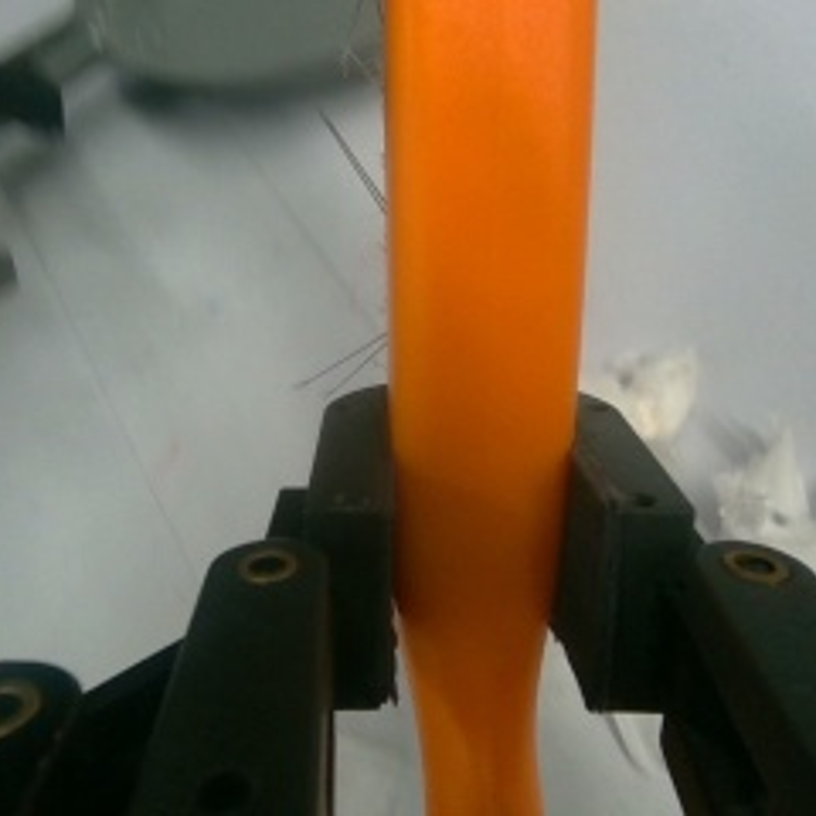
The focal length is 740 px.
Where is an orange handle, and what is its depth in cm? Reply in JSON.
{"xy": [487, 59], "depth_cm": 7.6}
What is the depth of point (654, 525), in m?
0.074
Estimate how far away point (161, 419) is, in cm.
25.6
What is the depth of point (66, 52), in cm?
27.9
